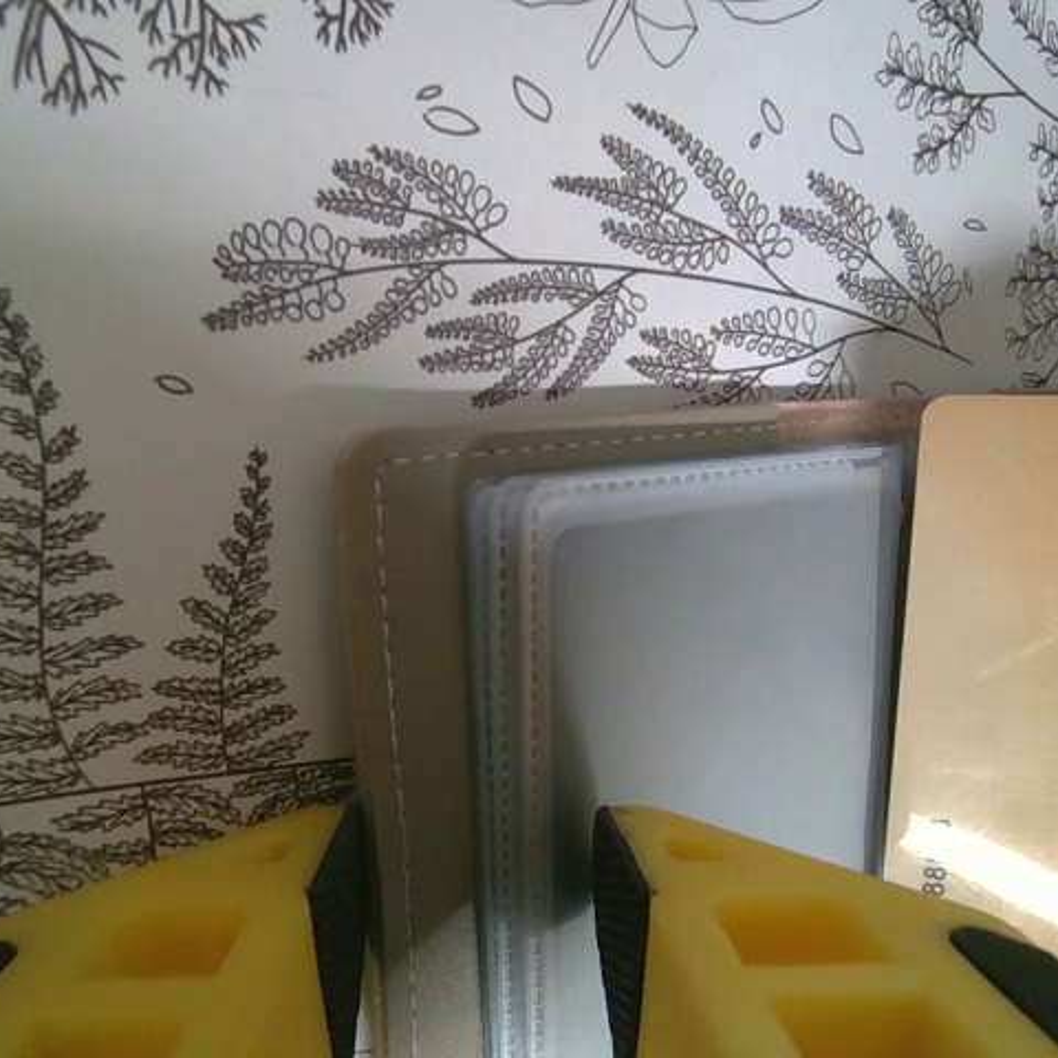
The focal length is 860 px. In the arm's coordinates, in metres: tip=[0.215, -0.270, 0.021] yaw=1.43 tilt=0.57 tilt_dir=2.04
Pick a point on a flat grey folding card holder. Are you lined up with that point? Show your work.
Flat grey folding card holder: pixel (702, 640)
Spot straight below the gripper: (482, 844)
Error right in the picture ≈ 0.026 m
Error up in the picture ≈ 0.021 m
Picture right, in the arm's axes = (cos(yaw), sin(yaw)) = (cos(1.43), sin(1.43)) = (0.140, 0.990)
Picture up, in the arm's axes = (-sin(yaw), cos(yaw)) = (-0.990, 0.140)
Move = error right × picture right + error up × picture up = 0.026 × (0.140, 0.990) + 0.021 × (-0.990, 0.140) = (-0.017, 0.029) m
Target = tip + move = (0.215, -0.270) + (-0.017, 0.029) = (0.198, -0.241) m
Distance to move = √((-0.017)² + 0.029²) = 0.034 m
Lined up (within 0.02 m)? 0.034 ≥ 0.02, so no
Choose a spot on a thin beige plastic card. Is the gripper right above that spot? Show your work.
Thin beige plastic card: pixel (1032, 664)
Spot straight below the gripper: (482, 844)
Error right in the picture ≈ 0.069 m
Error up in the picture ≈ 0.015 m
Picture right, in the arm's axes = (cos(yaw), sin(yaw)) = (cos(1.43), sin(1.43)) = (0.140, 0.990)
Picture up, in the arm's axes = (-sin(yaw), cos(yaw)) = (-0.990, 0.140)
Move = error right × picture right + error up × picture up = 0.069 × (0.140, 0.990) + 0.015 × (-0.990, 0.140) = (-0.005, 0.070) m
Target = tip + move = (0.215, -0.270) + (-0.005, 0.070) = (0.210, -0.200) m
Distance to move = √((-0.005)² + 0.070²) = 0.070 m
Lined up (within 0.02 m)? 0.070 ≥ 0.02, so no
